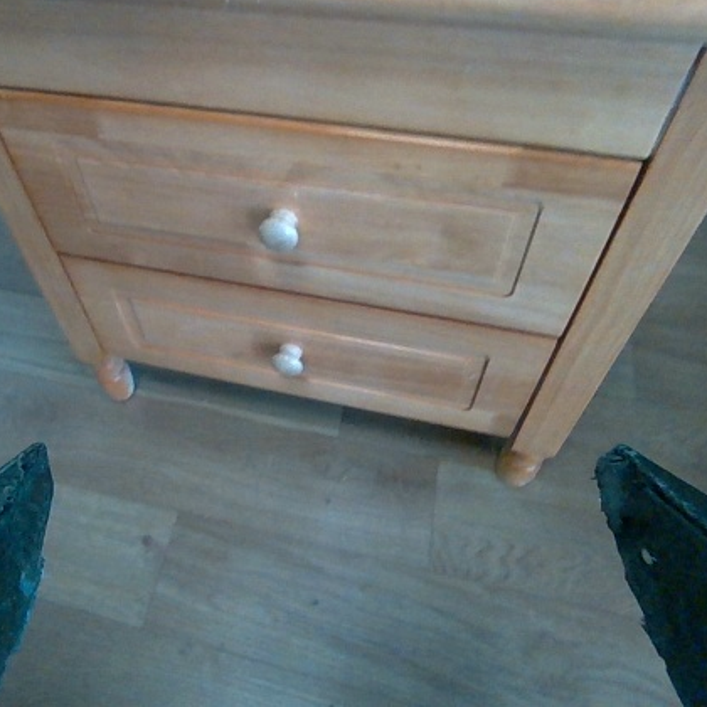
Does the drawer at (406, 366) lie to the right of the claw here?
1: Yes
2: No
1: Yes
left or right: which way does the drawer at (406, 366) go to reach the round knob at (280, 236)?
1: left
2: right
1: left
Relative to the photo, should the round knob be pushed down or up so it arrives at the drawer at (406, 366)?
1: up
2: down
2: down
